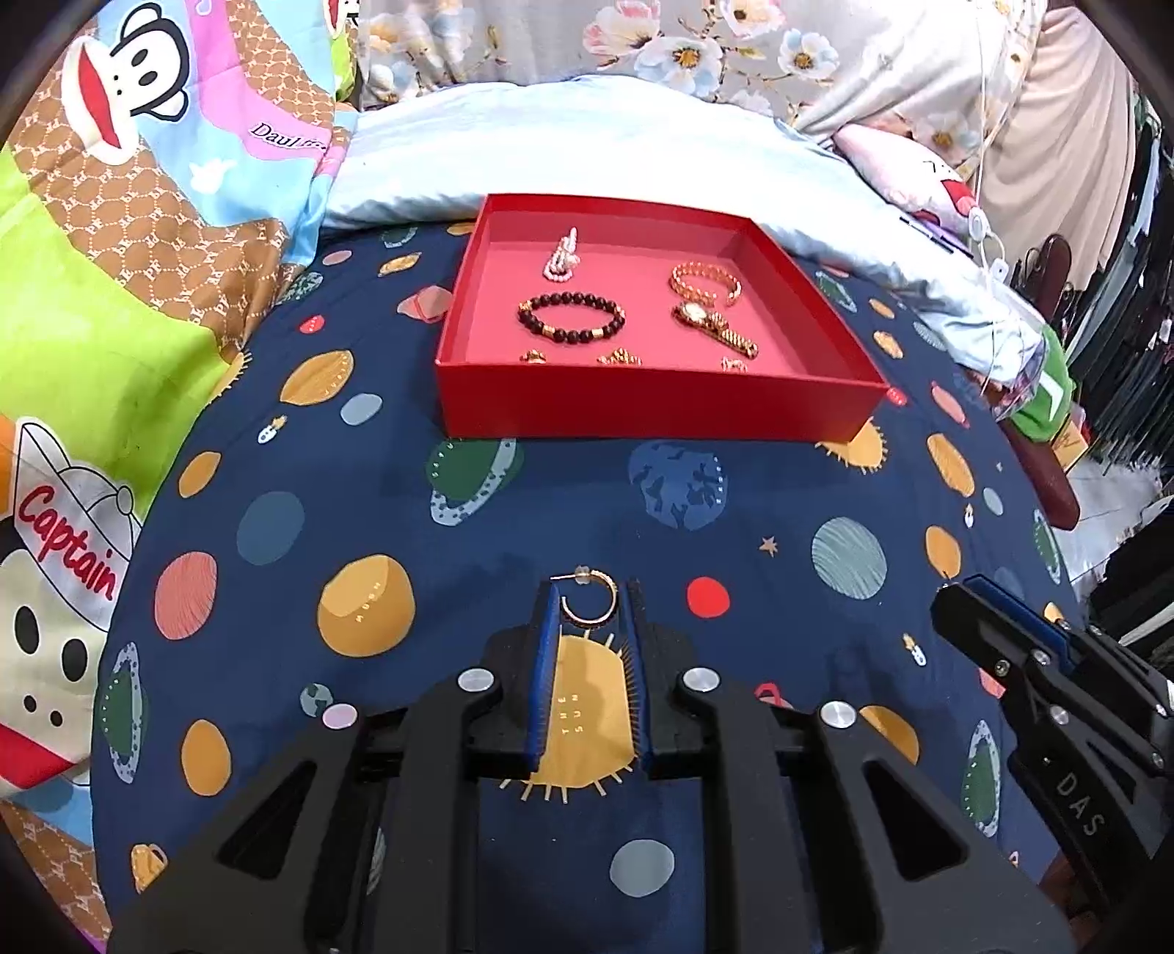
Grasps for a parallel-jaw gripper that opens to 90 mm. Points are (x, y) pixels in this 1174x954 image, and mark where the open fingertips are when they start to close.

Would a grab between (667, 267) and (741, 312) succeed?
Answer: Yes

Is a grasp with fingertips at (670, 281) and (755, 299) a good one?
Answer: No

